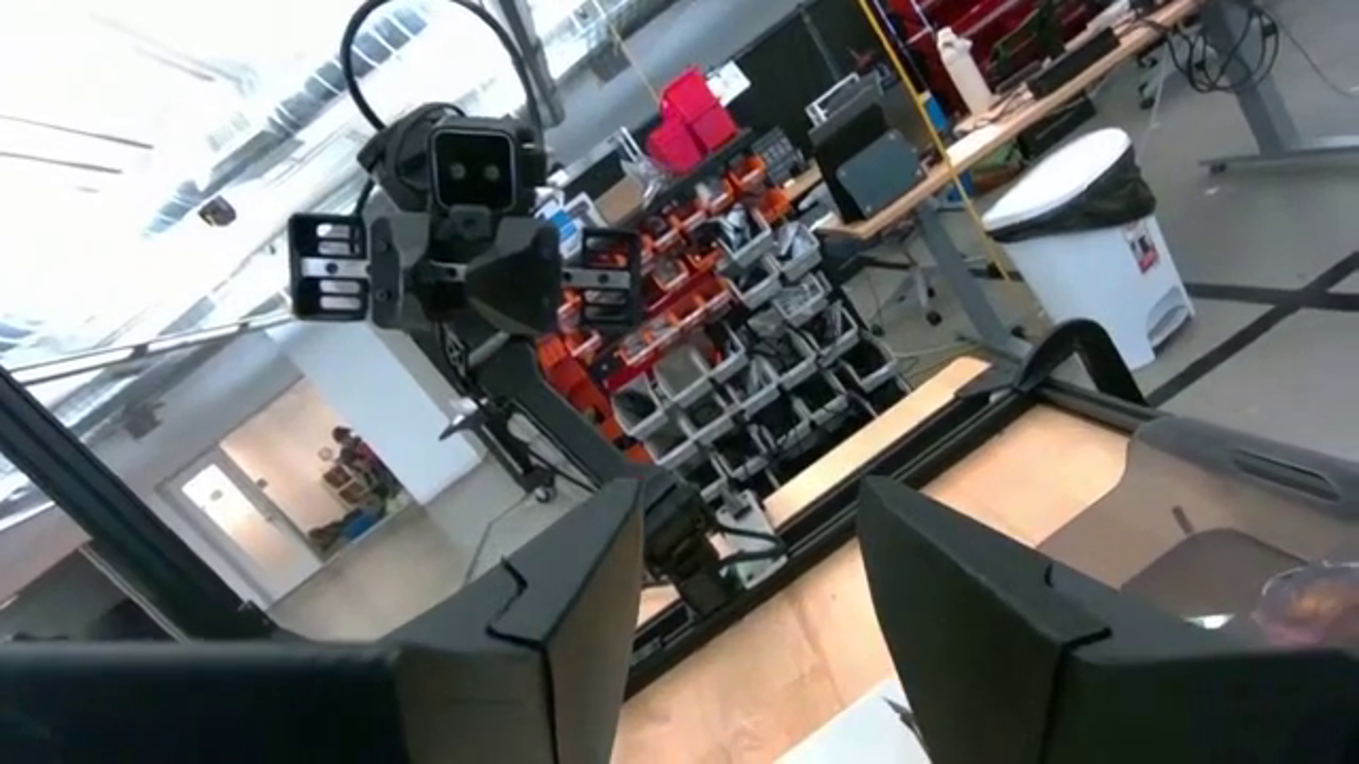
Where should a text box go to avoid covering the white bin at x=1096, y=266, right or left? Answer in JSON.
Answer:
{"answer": "left"}
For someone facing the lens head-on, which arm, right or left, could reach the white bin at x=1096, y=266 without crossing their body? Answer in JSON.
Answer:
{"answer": "left"}
